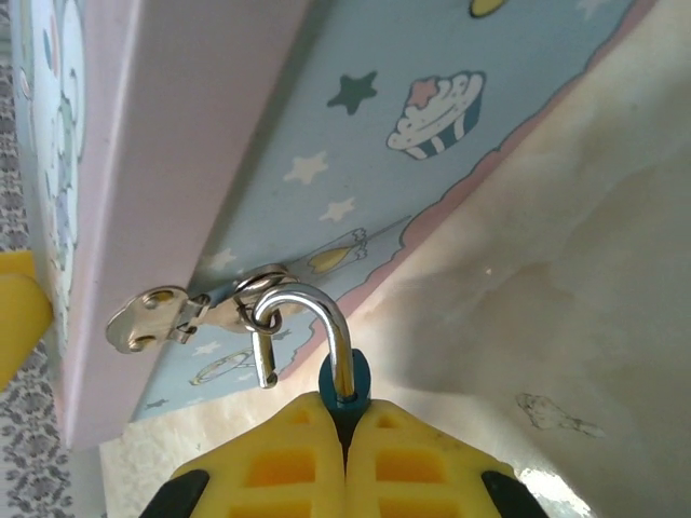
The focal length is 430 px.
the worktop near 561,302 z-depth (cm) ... 8.2
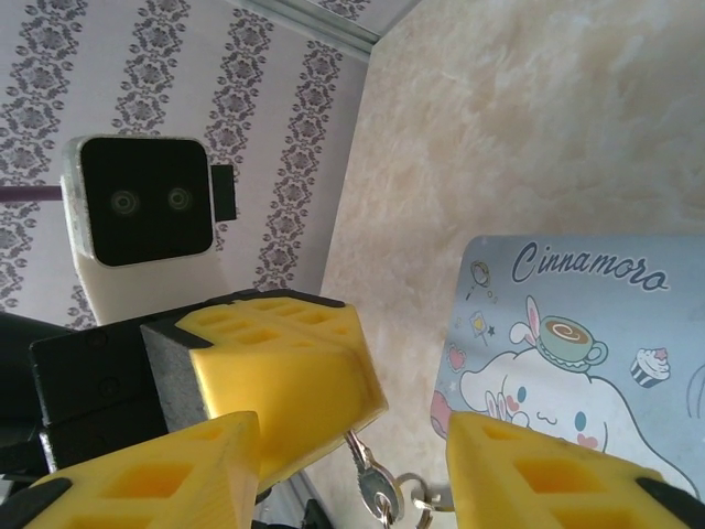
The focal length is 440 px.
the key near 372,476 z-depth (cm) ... 10.1
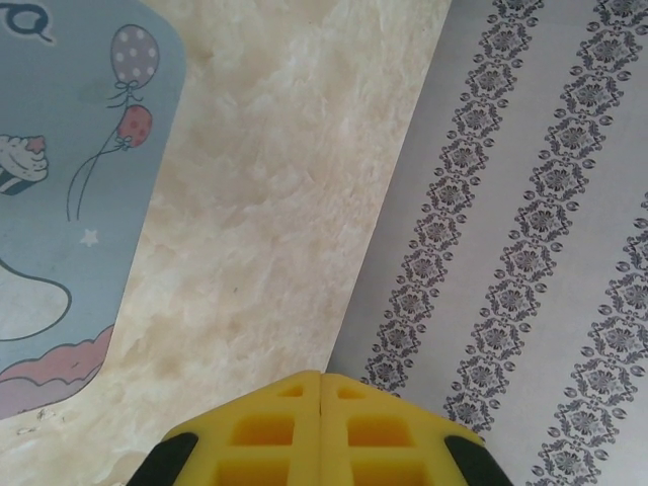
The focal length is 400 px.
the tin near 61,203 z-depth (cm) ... 11.1
